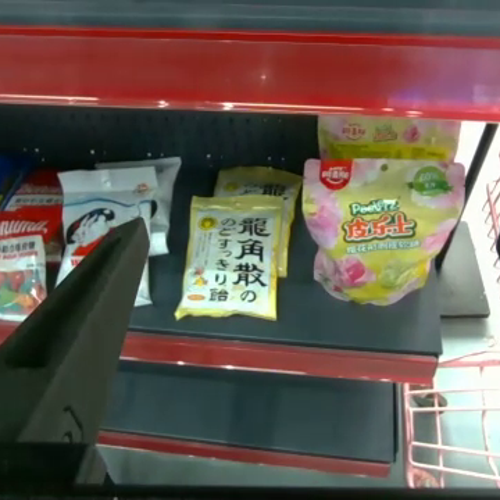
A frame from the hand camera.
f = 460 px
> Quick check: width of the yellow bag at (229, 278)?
12.4 centimeters
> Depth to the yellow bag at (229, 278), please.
60.9 centimeters
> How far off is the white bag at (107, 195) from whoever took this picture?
65.3 centimeters
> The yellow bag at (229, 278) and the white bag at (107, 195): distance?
22.0 centimeters
